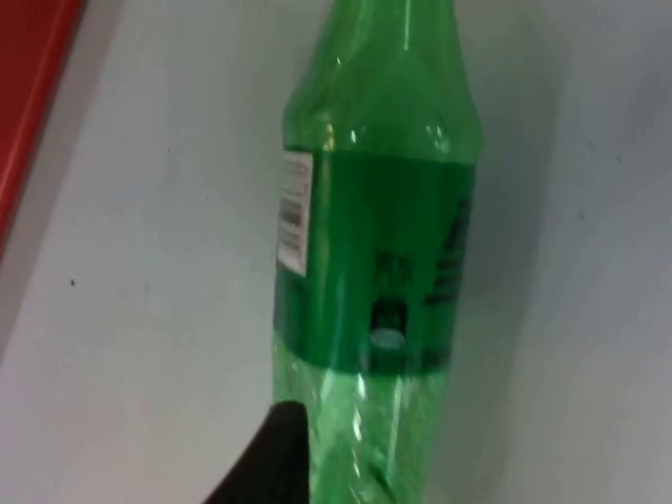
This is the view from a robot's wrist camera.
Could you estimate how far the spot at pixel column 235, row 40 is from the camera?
21.8 cm
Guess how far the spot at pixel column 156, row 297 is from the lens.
23.4 cm
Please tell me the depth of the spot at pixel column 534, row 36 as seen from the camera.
21.6 cm
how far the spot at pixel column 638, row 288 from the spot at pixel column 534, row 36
9.6 cm
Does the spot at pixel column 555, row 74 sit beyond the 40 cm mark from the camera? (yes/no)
no
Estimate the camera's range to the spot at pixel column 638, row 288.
23.1 cm
